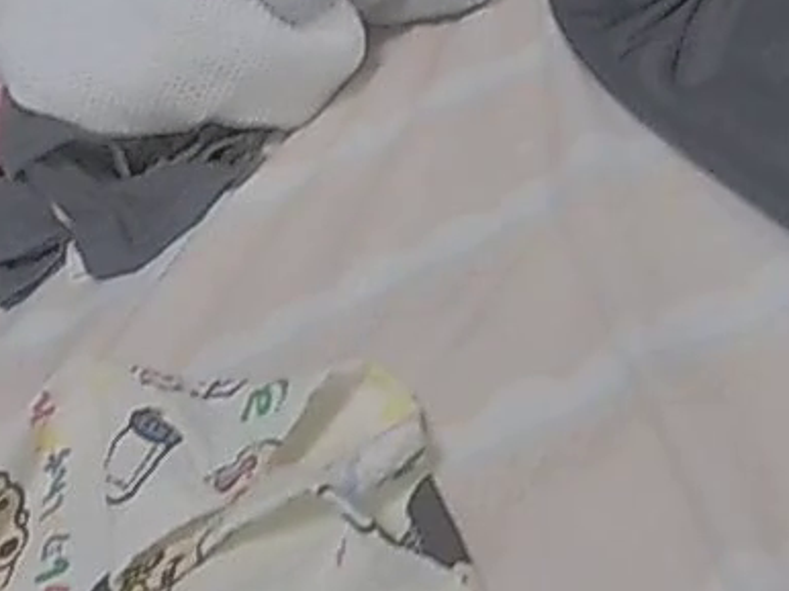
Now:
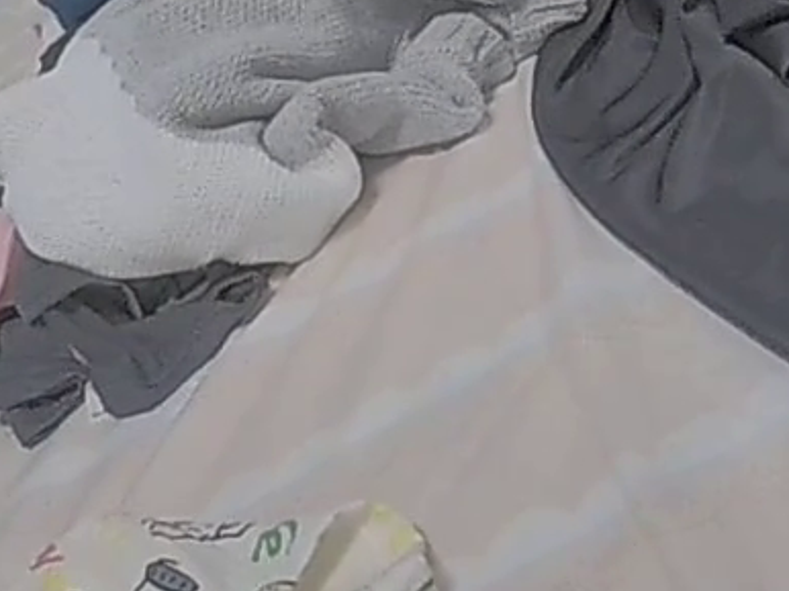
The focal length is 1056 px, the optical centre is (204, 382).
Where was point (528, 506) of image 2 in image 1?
[521, 374]
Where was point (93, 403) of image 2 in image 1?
[73, 264]
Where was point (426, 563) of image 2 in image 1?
[419, 430]
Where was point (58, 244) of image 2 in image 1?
[46, 97]
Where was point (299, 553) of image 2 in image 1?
[289, 412]
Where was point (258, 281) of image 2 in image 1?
[252, 144]
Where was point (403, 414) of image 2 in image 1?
[395, 278]
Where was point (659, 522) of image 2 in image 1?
[658, 395]
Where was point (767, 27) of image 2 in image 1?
out of view
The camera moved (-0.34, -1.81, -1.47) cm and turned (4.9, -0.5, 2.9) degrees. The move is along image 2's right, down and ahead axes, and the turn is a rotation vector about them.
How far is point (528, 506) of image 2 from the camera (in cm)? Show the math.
In image 1: (521, 374)
Lens distortion: too large to triangulate
Depth ≈ 29.5 cm
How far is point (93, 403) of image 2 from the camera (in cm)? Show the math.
In image 1: (73, 264)
Lens distortion: small
Corrected for the turn = (73, 264) rotated by (-4.9, 0.5, -2.9) degrees = (80, 361)
Shift in y = 361 - 403 = -42 px
Pixels from centre = 361 - 382 = -21 px
Depth = (focal length · move down - pixels from centre · move ahead) / shift = (1056 · (-1.81) - (-21) · (-1.47)) / (-42) = (-1911.36 - 30.87) / (-42) = -1942.23 / (-42) = 46.2 cm
